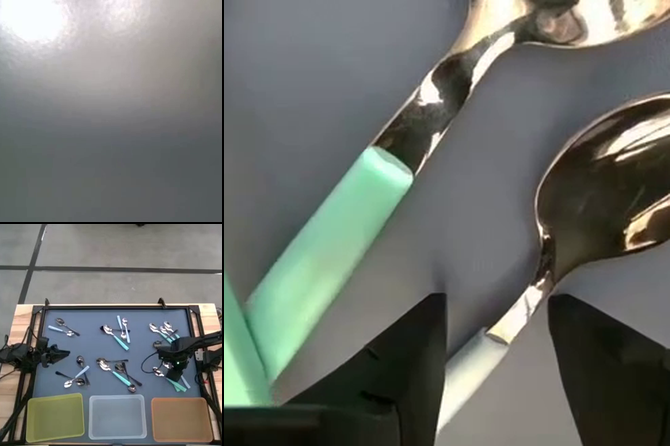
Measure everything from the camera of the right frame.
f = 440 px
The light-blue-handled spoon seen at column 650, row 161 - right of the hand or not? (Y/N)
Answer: Y
